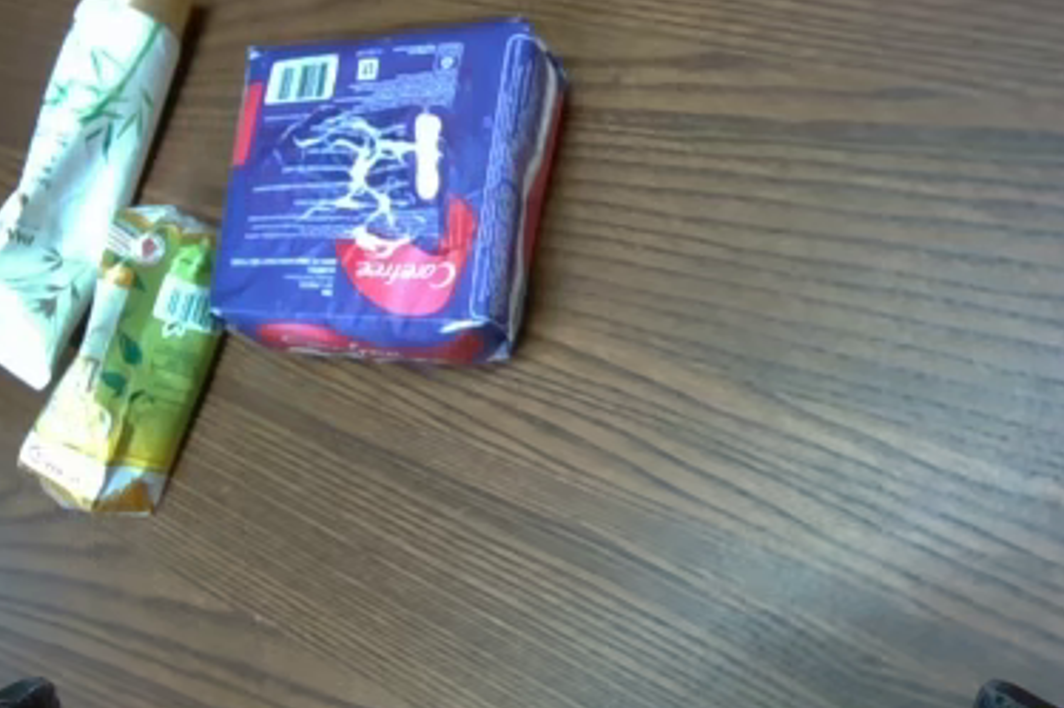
Does the packet @ x=103, y=442 span less than 3.9 cm in width? Nope.
the move from the packet @ x=103, y=442 to the white leaf-printed pack @ x=27, y=271 in camera left/right, up/down, forward/back? Left: 5.0 cm, up: 7.8 cm, forward: 3.1 cm.
